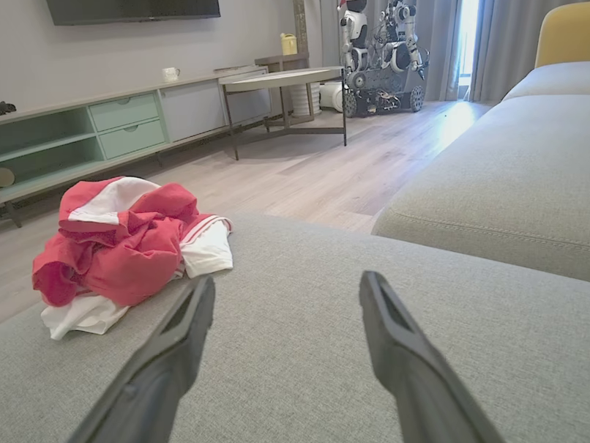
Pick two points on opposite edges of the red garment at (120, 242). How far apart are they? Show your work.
Real size ≈ 14.2 cm
Edges: (120, 177), (120, 304)
Apparent size = 304 − 177 = 127 px
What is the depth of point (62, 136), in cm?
196.5
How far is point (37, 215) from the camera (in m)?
1.87
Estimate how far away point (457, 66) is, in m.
3.21
